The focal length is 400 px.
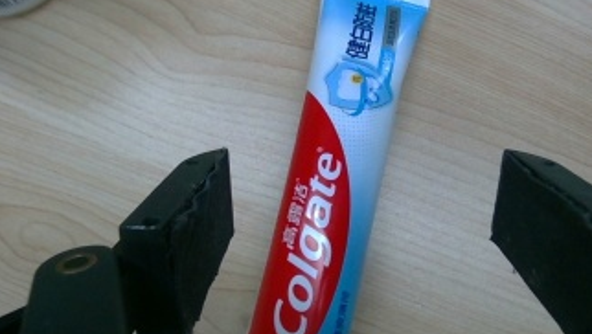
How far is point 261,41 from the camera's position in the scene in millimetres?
208

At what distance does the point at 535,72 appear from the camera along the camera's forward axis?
0.663 ft

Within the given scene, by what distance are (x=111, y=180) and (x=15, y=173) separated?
43 millimetres

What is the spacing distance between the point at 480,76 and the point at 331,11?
8.6 centimetres

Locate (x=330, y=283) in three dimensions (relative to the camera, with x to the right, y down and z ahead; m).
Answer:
(0.013, 0.042, 0.147)

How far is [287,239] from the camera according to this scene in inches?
5.98

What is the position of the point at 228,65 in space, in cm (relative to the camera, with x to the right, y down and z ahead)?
(-3.4, -5.2, 20.4)

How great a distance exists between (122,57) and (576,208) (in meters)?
0.205

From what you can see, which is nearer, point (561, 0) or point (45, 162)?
point (45, 162)

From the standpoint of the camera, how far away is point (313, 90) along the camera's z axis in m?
0.175

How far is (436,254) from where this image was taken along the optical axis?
180 millimetres

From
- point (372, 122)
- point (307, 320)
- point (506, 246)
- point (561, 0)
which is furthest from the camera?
point (561, 0)

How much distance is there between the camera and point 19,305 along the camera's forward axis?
0.583ft

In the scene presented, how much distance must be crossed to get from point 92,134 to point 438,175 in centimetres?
16.6

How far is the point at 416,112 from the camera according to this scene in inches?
7.75

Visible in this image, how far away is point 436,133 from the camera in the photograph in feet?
0.636

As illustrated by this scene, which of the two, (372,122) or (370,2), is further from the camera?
(370,2)

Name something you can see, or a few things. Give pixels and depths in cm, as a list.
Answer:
- tube (335, 195): 15.5 cm
